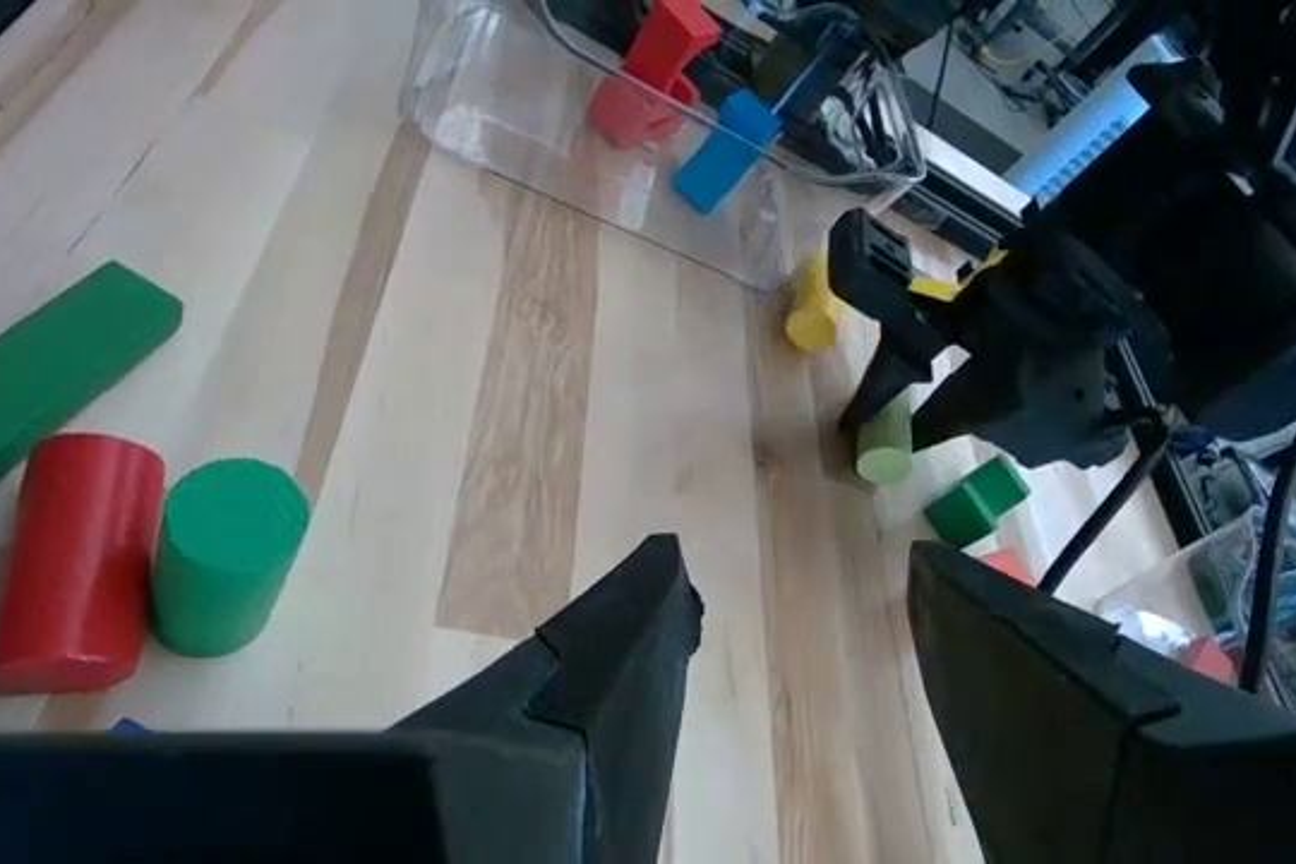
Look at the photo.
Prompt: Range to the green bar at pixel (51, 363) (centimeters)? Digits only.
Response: 21.6

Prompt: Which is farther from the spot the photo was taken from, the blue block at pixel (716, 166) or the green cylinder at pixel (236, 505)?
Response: blue block

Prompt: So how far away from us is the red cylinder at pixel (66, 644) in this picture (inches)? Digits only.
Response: 7.0

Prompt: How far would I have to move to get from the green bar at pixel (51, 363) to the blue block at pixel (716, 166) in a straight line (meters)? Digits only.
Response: 0.327

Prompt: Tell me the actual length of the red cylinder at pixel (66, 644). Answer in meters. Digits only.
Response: 0.062

